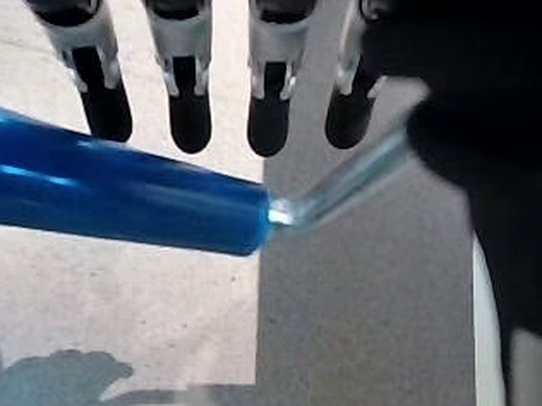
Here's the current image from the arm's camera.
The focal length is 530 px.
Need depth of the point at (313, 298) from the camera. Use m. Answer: ~0.510m.
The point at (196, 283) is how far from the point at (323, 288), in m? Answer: ~0.136m.
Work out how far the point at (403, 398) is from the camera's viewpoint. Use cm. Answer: ~55.3cm.
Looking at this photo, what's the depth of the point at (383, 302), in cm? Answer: ~56.0cm.
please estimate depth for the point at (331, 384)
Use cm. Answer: ~50.5cm.
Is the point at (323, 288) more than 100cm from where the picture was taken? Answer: No.
